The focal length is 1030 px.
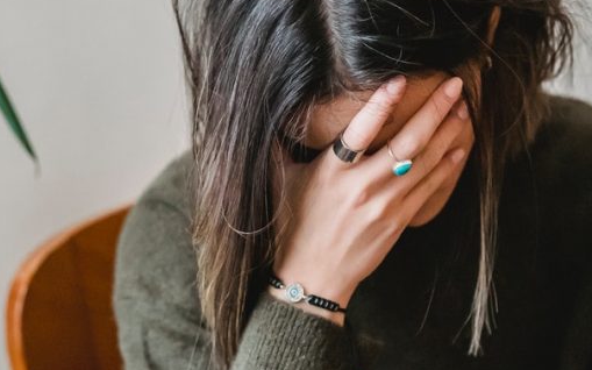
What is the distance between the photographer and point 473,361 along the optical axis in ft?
2.74

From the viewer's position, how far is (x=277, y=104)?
2.16 feet

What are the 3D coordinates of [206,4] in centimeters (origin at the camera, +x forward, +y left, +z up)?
(70, 6, 12)

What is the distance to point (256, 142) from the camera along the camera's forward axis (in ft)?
2.21

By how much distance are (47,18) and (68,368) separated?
37 centimetres

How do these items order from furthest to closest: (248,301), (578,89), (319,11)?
1. (578,89)
2. (248,301)
3. (319,11)

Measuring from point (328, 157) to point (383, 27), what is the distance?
11cm

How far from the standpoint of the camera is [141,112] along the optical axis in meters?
1.12

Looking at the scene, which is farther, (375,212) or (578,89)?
(578,89)

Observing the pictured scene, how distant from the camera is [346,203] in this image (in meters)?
0.71

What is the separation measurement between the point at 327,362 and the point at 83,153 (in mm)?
495

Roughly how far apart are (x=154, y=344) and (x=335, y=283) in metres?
0.16

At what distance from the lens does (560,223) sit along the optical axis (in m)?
0.84

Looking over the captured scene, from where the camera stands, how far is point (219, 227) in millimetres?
716

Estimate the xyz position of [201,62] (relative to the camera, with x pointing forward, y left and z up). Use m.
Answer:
(0.71, 0.06, 0.08)

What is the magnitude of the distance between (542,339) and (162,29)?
0.51 meters

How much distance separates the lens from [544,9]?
29.3 inches

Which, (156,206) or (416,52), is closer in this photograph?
(416,52)

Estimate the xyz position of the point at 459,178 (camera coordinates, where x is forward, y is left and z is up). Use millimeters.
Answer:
(820, -127, 5)

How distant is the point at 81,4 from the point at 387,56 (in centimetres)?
52

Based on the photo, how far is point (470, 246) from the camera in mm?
822

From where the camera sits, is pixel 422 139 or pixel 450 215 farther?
pixel 450 215

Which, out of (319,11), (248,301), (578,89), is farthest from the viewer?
(578,89)
